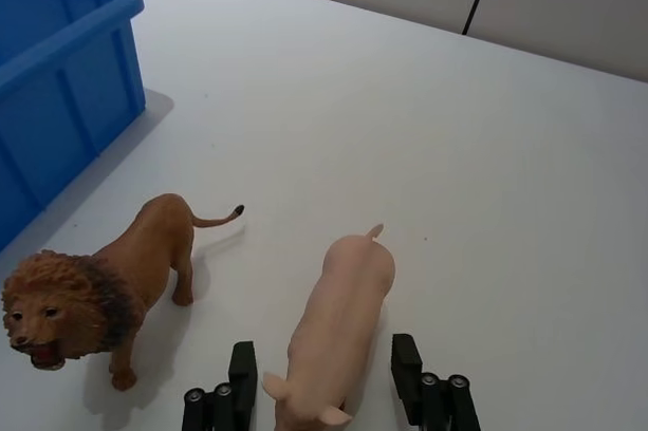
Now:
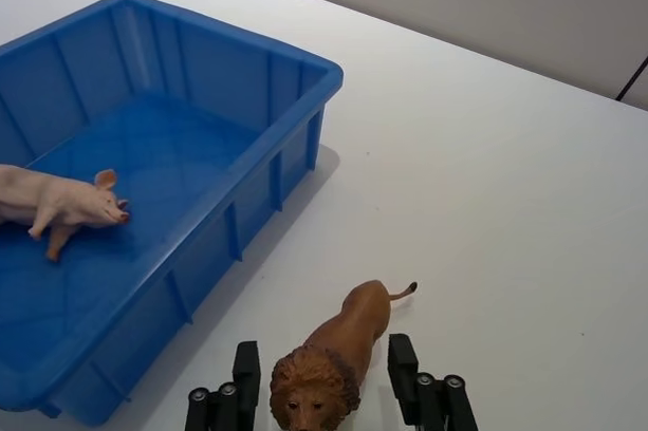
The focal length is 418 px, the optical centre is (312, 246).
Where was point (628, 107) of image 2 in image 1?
[472, 36]
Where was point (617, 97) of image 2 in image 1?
[463, 29]
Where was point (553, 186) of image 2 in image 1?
[400, 107]
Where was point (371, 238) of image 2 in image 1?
[205, 173]
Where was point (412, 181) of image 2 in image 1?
[254, 116]
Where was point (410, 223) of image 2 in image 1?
[250, 155]
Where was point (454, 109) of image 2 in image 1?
[301, 48]
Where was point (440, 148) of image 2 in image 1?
[285, 84]
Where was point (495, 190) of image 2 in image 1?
[341, 117]
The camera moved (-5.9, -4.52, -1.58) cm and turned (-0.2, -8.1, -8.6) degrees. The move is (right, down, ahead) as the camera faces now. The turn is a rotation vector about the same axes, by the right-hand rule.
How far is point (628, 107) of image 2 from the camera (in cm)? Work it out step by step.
Match in image 1: (472, 36)
Lens distortion: small
Corrected for the turn = (472, 36) rotated by (0.2, 8.1, 8.6) degrees = (577, 51)
Disparity in y = 51 - 107 = -56 px
Pixels from centre = 51 - 246 = -195 px
Depth = (focal length · move down - pixels from centre · move ahead) / disparity = (418 · (-4.52) - (-195) · (-1.58)) / (-56) = (-1889.36 - 308.1) / (-56) = -2197.46 / (-56) = 39.2 cm
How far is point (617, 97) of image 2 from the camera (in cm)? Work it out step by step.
Match in image 1: (463, 29)
Lens distortion: small
Corrected for the turn = (463, 29) rotated by (0.2, 8.1, 8.6) degrees = (568, 43)
Disparity in y = 43 - 97 = -54 px
Pixels from centre = 43 - 246 = -203 px
Depth = (focal length · move down - pixels from centre · move ahead) / disparity = (418 · (-4.52) - (-203) · (-1.58)) / (-54) = (-1889.36 - 320.74) / (-54) = -2210.1 / (-54) = 40.9 cm
